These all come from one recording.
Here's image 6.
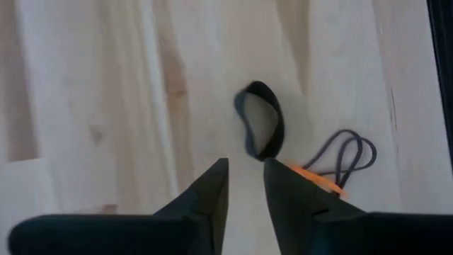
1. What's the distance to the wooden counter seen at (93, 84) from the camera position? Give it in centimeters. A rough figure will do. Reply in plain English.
Somewhere near 16 centimetres.
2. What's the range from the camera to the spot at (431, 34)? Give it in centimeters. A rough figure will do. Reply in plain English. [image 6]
Close to 19 centimetres.
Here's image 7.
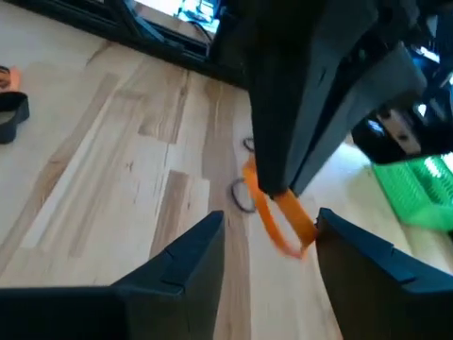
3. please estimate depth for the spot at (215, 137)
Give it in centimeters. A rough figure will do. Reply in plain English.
Around 39 centimetres.
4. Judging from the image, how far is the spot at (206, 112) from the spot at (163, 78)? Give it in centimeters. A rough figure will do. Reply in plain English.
I'd say 8 centimetres.
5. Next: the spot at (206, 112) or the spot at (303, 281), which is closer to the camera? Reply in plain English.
The nearer one is the spot at (303, 281).
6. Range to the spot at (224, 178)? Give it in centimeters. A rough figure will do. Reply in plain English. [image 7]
Its depth is about 34 centimetres.
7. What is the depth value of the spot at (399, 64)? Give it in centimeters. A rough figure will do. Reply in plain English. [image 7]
12 centimetres from the camera.
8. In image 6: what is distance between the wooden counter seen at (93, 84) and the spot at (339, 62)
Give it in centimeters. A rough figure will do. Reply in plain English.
It comes to 19 centimetres.
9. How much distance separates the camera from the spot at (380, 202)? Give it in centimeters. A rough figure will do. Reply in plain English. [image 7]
The camera is 42 centimetres from the spot at (380, 202).
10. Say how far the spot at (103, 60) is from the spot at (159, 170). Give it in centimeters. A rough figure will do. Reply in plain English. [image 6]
Close to 9 centimetres.
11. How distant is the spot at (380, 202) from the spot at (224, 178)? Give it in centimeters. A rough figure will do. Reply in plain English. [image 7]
I'd say 23 centimetres.
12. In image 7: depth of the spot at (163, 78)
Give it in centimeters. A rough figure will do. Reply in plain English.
44 centimetres or so.
